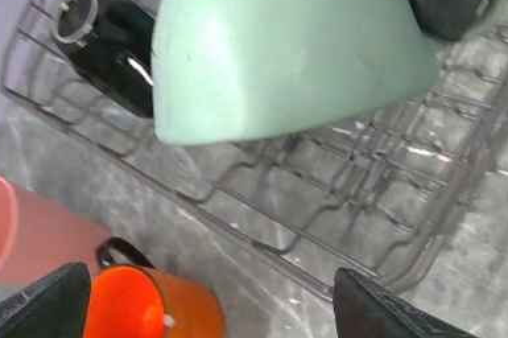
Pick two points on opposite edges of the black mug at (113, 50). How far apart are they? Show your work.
Real span ≈ 7.5 cm
Endpoints: (91, 83), (142, 9)
Span in pixels = sqrt((142 - 91)^2 + (83 - 9)^2) = 90 px
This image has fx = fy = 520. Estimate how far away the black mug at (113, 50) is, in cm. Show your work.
Depth = focal length * real span / span in pixels = 520 * 7.5 / 90 = 43.3 cm
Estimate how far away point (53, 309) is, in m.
0.12
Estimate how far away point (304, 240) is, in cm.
39.8
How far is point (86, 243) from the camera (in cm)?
45.6
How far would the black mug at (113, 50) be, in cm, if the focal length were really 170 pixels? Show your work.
Depth = focal length * real span / span in pixels = 170 * 7.5 / 90 = 14.2 cm
